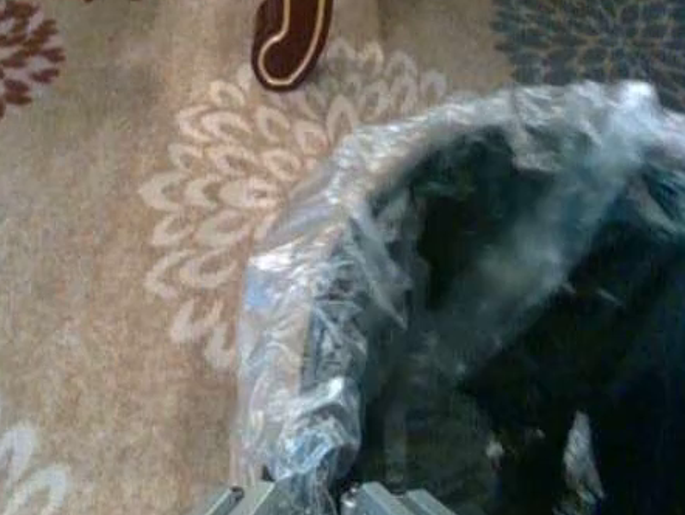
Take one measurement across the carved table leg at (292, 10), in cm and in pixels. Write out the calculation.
Physical span ~ 8.3 cm
Edge pixels: (262, 5), (330, 17)
Span in pixels = sqrt((330 - 262)**2 + (17 - 5)**2) = 69 px
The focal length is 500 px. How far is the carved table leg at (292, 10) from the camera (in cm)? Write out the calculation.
Distance from the camera = focal length * physical span / span in pixels = 500 * 8.3 / 69 = 60.1 cm
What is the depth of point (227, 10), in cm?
72.6
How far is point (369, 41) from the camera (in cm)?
69.4
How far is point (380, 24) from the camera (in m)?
0.71
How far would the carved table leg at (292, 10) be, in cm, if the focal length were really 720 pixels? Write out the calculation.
Distance from the camera = focal length * physical span / span in pixels = 720 * 8.3 / 69 = 86.6 cm
